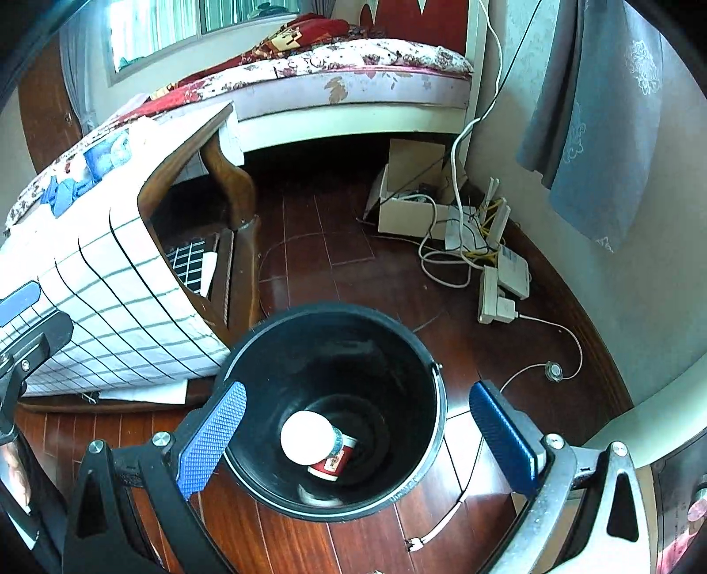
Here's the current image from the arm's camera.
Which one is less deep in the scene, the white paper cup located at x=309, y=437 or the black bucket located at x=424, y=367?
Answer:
Should be the black bucket.
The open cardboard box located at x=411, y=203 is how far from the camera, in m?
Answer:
About 0.682 m.
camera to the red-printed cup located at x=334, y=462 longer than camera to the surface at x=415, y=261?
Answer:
no
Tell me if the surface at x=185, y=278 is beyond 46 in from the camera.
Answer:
no
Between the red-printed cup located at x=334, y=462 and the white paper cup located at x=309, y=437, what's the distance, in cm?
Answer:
Somewhere around 7.9 cm.
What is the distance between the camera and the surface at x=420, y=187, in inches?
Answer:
Roughly 34.1 in from the viewpoint.
